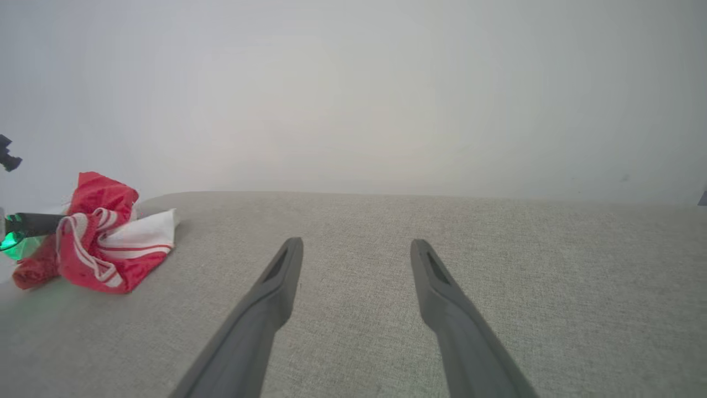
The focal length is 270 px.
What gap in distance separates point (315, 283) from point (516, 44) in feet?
1.257

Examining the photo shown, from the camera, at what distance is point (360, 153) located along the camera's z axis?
0.503 metres

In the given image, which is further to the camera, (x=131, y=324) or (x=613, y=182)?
(x=613, y=182)

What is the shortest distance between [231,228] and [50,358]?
0.664ft

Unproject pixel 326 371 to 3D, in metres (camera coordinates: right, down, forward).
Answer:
(-0.018, 0.111, 0.174)

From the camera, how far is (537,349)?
0.161 meters

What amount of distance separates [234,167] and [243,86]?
193 mm

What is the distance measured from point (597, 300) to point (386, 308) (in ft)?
0.470

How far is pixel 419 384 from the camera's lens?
158 millimetres

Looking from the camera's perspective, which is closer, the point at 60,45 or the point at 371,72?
the point at 371,72

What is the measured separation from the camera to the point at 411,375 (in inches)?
6.40

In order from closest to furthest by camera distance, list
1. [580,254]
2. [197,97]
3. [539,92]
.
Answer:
[580,254]
[539,92]
[197,97]

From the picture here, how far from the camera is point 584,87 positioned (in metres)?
0.345

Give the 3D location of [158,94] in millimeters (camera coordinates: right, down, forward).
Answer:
(-438, -233, 599)

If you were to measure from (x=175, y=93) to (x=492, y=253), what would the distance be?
2.189 feet

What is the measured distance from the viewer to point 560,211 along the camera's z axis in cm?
27.8

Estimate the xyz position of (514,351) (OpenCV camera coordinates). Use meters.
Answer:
(0.097, 0.092, 0.163)

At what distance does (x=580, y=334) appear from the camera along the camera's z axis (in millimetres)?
163

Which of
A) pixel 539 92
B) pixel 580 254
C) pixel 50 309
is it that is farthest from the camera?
pixel 539 92

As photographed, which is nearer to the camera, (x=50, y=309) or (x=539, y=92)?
(x=50, y=309)

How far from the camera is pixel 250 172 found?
0.621 m

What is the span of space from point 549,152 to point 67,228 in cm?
60.3

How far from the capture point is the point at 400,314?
0.659ft
